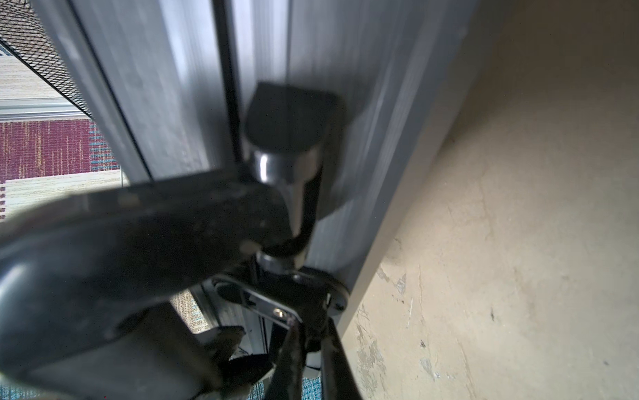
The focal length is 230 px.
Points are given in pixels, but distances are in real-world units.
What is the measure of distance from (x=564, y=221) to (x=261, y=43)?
0.157 m

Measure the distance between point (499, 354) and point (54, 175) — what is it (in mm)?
858

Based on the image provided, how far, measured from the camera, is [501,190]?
14.7 centimetres

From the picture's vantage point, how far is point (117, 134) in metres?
0.061

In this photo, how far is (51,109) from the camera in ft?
1.779

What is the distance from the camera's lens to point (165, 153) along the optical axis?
64 mm

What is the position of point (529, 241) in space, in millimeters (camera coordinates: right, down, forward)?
(118, 22, 136)

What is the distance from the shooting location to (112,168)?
0.576m

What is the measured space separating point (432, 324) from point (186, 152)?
0.240m

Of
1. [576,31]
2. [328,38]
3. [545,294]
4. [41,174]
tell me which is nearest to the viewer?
[328,38]

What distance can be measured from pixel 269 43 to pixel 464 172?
0.547ft

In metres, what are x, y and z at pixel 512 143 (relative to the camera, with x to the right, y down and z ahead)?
(0.110, -0.030, 0.138)

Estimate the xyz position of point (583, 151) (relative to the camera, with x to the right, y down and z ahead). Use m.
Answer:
(0.120, -0.021, 0.110)

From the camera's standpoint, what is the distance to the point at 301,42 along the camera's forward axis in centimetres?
4.3

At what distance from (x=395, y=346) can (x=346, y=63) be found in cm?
31.3

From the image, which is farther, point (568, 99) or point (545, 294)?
point (545, 294)

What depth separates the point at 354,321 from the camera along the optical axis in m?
0.390

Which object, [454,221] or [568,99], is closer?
[568,99]

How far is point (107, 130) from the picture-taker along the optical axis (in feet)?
0.199

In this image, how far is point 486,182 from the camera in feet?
0.505

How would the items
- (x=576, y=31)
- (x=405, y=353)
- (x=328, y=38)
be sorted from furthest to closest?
(x=405, y=353) → (x=576, y=31) → (x=328, y=38)

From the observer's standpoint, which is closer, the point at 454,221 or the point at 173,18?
the point at 173,18
